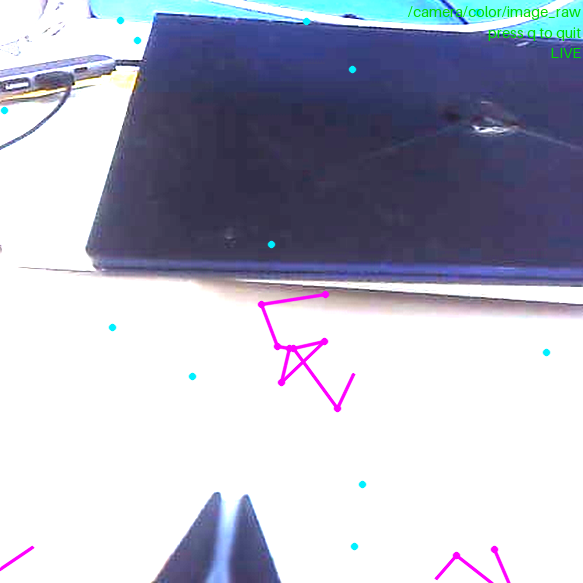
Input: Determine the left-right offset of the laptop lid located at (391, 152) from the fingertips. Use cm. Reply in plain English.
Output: 5.3 centimeters to the right to line up with the laptop lid located at (391, 152).
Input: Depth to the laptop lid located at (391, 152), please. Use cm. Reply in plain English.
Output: 29.4 centimeters or so.
